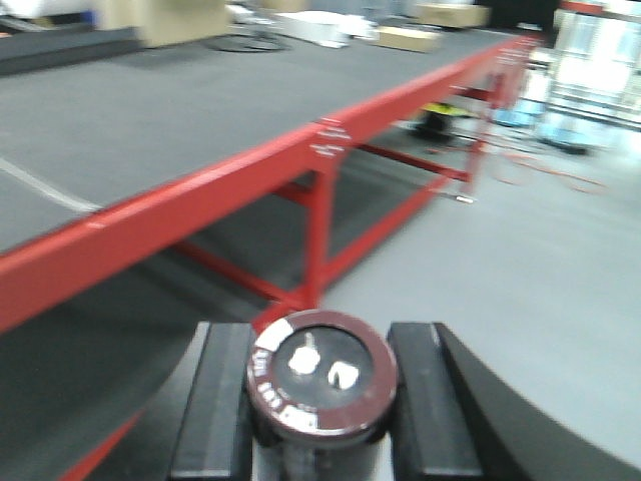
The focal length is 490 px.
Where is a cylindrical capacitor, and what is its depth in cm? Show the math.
Location: (322, 370)
Opposite edges: (249, 395), (394, 395)
Span in the image = 394 - 249 = 145 px
True span ~ 2.8 cm
Distance = focal length * true span / span in the image = 490 * 2.8 / 145 = 9.5 cm
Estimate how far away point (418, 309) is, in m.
1.805
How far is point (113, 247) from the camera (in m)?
0.715
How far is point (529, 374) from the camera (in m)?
1.564
